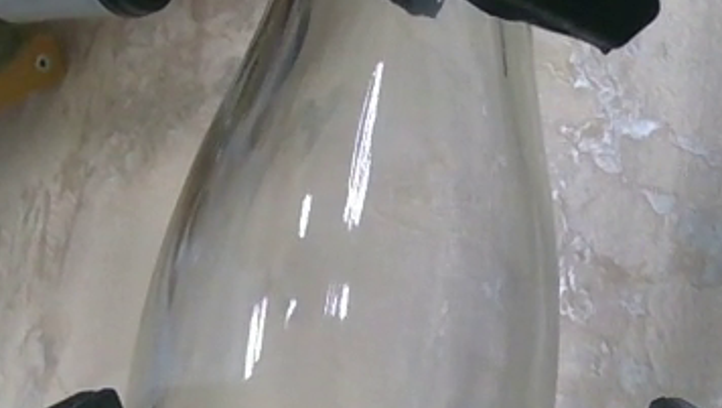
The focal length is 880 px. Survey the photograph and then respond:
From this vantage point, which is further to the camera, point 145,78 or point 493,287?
point 145,78

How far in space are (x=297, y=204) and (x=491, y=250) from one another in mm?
32

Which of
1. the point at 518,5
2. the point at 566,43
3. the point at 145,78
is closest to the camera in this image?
the point at 518,5

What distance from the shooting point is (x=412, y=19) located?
14.6 cm

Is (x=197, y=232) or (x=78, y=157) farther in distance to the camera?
(x=78, y=157)

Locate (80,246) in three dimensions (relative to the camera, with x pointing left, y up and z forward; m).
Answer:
(0.121, -0.019, 0.387)

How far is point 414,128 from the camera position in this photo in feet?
0.466

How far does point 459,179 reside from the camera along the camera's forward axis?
14.1 cm

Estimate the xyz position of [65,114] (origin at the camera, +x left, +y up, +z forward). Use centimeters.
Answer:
(13.5, 4.0, 41.8)

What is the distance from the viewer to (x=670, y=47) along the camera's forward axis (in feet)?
0.906

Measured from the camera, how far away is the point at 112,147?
39.5cm

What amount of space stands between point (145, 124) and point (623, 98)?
0.684 ft

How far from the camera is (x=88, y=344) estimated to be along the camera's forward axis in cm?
36.7

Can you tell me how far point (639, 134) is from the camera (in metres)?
0.272

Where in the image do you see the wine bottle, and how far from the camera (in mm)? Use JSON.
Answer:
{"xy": [335, 370], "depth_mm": 138}

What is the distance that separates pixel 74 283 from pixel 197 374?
0.835ft

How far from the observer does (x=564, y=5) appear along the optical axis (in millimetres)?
135

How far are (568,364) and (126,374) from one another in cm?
18.2
